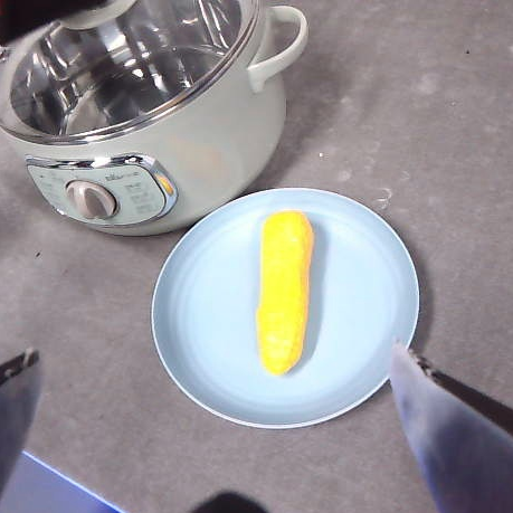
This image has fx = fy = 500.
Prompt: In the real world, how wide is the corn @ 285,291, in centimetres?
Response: Probably around 3.6 centimetres.

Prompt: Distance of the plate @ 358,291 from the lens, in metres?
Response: It's 0.386 metres away.

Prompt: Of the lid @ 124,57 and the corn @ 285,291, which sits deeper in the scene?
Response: The lid.

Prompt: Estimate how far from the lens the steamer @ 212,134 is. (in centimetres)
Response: I'd say 38.2 centimetres.

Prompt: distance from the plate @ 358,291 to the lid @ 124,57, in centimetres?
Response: Approximately 33.9 centimetres.

